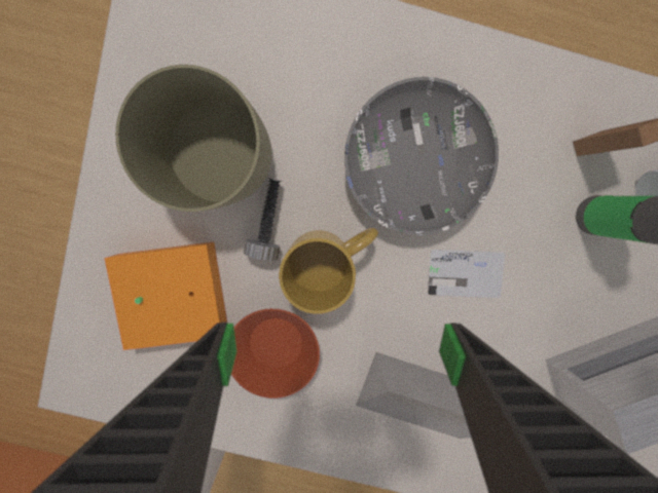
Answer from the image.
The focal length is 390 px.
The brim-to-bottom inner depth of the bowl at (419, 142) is 1.3 inches.
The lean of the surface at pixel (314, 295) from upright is 1 degree.
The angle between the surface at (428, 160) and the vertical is 90 degrees.
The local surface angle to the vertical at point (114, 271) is 90 degrees.
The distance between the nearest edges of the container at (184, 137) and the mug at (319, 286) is 2.6 inches.
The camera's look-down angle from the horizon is 82 degrees.
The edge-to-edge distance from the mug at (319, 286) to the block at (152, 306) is 3.1 inches.
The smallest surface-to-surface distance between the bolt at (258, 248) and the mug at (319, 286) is 0.3 inches.
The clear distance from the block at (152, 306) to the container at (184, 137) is 1.6 inches.
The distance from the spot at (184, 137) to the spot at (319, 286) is 8.8 inches.
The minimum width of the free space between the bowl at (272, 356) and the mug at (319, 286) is 0.8 inches.
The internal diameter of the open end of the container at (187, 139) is 4.6 inches.
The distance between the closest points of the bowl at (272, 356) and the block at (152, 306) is 0.3 inches.
